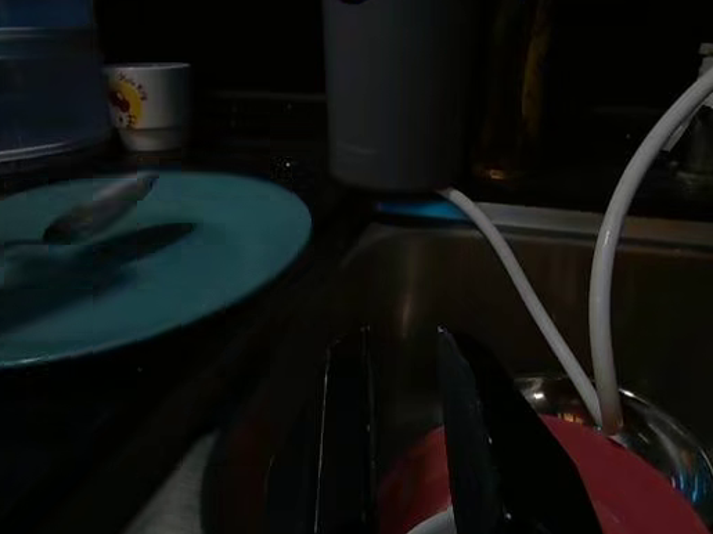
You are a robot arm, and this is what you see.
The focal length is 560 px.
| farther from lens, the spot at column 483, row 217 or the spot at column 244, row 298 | The spot at column 483, row 217 |
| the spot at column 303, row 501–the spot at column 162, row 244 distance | 10 inches |
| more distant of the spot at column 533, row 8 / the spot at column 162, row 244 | The spot at column 533, row 8 |
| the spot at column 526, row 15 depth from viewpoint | 17 inches |
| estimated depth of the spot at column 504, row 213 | 17 inches |
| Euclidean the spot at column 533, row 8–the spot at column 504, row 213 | 6 inches |
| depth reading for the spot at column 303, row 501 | 3 inches |
